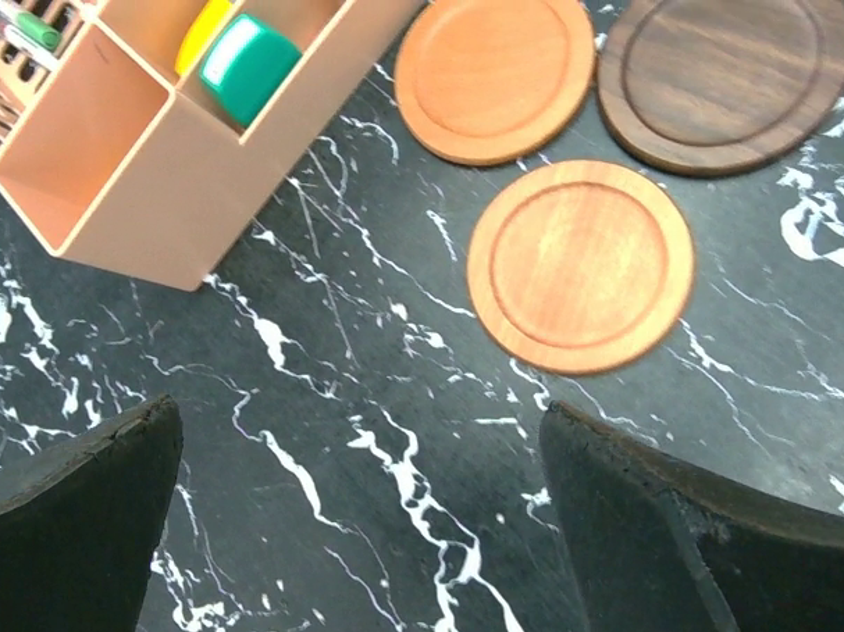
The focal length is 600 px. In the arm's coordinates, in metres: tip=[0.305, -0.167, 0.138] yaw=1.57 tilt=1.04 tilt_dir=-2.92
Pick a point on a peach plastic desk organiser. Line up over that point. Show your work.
Peach plastic desk organiser: at (135, 179)
Spot straight below the gripper: (461, 412)
Gap right in the picture: about -0.115 m
Gap up in the picture: about 0.093 m
Picture right, in the arm's axes = (cos(yaw), sin(yaw)) = (cos(1.57), sin(1.57)) = (0.001, 1.000)
Picture up, in the arm's axes = (-sin(yaw), cos(yaw)) = (-1.000, 0.001)
Move = gap right * picture right + gap up * picture up = -0.115 * (0.001, 1.000) + 0.093 * (-1.000, 0.001) = (-0.093, -0.115) m
Goal = tip + move = (0.305, -0.167) + (-0.093, -0.115) = (0.212, -0.282) m
Length of the move = sqrt((-0.093)^2 + (-0.115)^2) = 0.148 m
Already lined up (within 0.02 m)? 0.148 >= 0.02, so no
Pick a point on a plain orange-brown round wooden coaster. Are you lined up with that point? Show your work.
Plain orange-brown round wooden coaster: at (581, 249)
Spot straight below the gripper: (461, 412)
Gap right in the picture: about 0.053 m
Gap up in the picture: about 0.067 m
Picture right, in the arm's axes = (cos(yaw), sin(yaw)) = (cos(1.57), sin(1.57)) = (0.001, 1.000)
Picture up, in the arm's axes = (-sin(yaw), cos(yaw)) = (-1.000, 0.001)
Move = gap right * picture right + gap up * picture up = 0.053 * (0.001, 1.000) + 0.067 * (-1.000, 0.001) = (-0.067, 0.053) m
Goal = tip + move = (0.305, -0.167) + (-0.067, 0.053) = (0.238, -0.114) m
Length of the move = sqrt((-0.067)^2 + 0.053^2) = 0.085 m
Lined up (within 0.02 m)? 0.085 >= 0.02, so no
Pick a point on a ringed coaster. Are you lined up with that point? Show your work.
Ringed coaster: at (725, 72)
Spot straight below the gripper: (461, 412)
Gap right in the picture: about 0.110 m
Gap up in the picture: about 0.133 m
Picture right, in the arm's axes = (cos(yaw), sin(yaw)) = (cos(1.57), sin(1.57)) = (0.001, 1.000)
Picture up, in the arm's axes = (-sin(yaw), cos(yaw)) = (-1.000, 0.001)
Move = gap right * picture right + gap up * picture up = 0.110 * (0.001, 1.000) + 0.133 * (-1.000, 0.001) = (-0.133, 0.110) m
Goal = tip + move = (0.305, -0.167) + (-0.133, 0.110) = (0.172, -0.057) m
Length of the move = sqrt((-0.133)^2 + 0.110^2) = 0.173 m
Lined up (within 0.02 m)? 0.173 >= 0.02, so no
